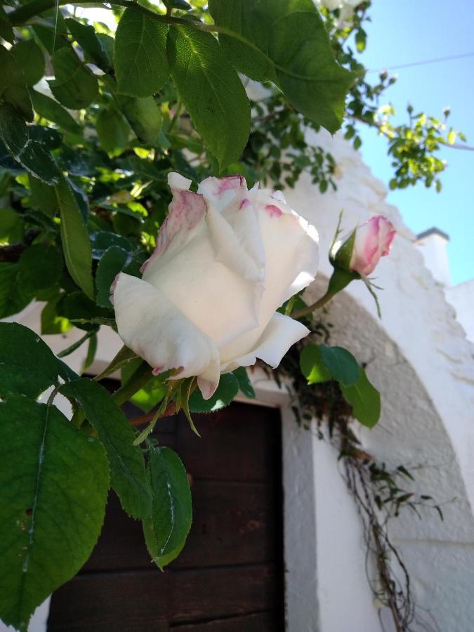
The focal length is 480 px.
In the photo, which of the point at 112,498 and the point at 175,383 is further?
the point at 112,498

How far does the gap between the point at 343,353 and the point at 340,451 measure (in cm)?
113

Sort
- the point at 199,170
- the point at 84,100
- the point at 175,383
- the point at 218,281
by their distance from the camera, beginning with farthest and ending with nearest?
the point at 199,170 → the point at 84,100 → the point at 175,383 → the point at 218,281

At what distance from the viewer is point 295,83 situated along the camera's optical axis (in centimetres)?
29

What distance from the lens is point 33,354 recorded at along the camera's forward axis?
0.29 meters

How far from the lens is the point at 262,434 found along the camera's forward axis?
5.49ft

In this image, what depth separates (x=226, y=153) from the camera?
347 millimetres

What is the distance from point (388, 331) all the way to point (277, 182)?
2.03 feet

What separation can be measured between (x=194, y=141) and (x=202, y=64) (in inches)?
24.6

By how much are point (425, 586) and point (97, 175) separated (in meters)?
1.56

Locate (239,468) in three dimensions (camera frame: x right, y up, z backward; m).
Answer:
(0.01, -0.49, -1.55)

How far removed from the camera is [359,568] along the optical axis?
5.03ft

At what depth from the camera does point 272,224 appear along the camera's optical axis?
0.28 m

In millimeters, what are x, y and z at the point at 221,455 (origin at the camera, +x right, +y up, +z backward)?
(-49, -440, -1528)

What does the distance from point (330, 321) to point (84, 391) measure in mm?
1532

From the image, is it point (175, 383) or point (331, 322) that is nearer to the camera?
point (175, 383)

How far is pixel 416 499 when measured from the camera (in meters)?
1.61

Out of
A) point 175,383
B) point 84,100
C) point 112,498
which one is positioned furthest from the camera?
point 112,498

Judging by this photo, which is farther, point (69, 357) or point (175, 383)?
point (69, 357)

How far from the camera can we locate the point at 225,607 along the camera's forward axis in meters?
1.36

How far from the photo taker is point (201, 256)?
0.83 feet

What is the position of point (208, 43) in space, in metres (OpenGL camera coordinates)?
(-0.02, 0.18, -0.33)

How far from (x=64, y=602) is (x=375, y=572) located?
985mm
